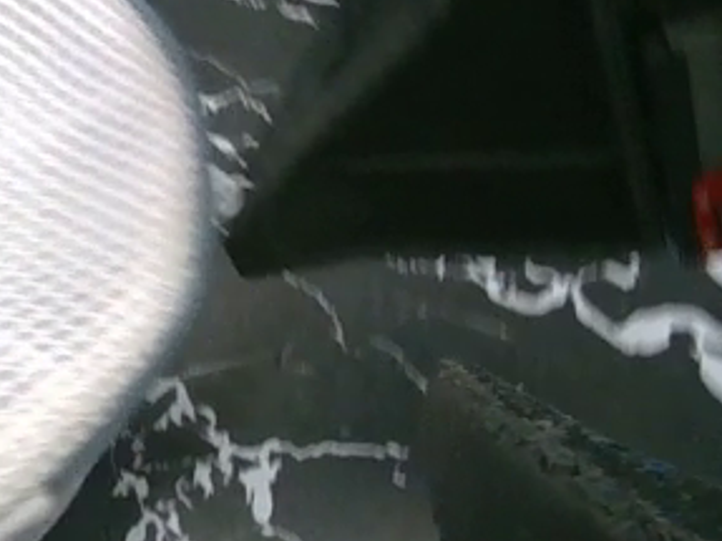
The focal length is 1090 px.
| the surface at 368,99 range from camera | 186 millimeters. |
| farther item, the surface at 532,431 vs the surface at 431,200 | The surface at 431,200. |
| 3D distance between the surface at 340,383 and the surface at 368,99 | 172 millimeters. |
